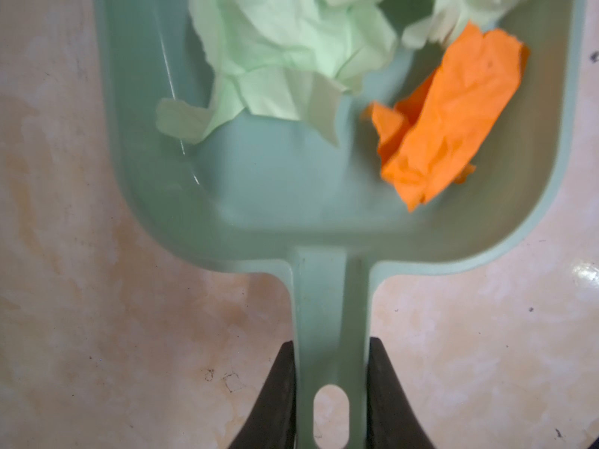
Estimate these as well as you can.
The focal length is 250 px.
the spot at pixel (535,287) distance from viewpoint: 4.5in
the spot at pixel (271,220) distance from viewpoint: 4.3in
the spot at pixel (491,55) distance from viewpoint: 2.7in
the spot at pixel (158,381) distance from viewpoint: 6.8in
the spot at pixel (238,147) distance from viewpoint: 4.1in
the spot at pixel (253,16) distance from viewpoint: 2.9in
